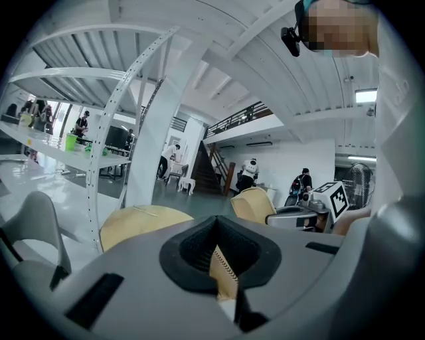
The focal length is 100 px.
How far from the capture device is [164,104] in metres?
0.743

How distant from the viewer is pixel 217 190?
3785 millimetres

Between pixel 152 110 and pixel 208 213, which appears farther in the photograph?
pixel 208 213

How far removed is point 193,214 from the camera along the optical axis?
1711 mm

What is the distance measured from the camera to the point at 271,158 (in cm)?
343.6

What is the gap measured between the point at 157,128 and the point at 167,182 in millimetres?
2584

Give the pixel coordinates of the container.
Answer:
(252, 205)

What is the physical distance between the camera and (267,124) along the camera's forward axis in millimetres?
2689

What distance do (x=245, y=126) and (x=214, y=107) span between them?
11.339ft

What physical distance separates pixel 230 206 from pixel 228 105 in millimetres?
6137

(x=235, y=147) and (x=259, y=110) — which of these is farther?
(x=235, y=147)

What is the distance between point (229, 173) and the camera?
3688mm

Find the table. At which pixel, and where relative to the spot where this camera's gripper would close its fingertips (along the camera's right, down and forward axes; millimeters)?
(136, 222), offset (-456, 265, 346)

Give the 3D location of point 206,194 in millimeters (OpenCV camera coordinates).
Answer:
(-236, 847, 3191)

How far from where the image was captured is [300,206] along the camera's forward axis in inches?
7.46

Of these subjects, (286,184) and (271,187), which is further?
(271,187)

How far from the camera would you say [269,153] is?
3511 millimetres

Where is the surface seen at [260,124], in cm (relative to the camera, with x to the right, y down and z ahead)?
(153.0, -142.3, 292.7)

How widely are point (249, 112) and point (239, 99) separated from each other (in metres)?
2.171
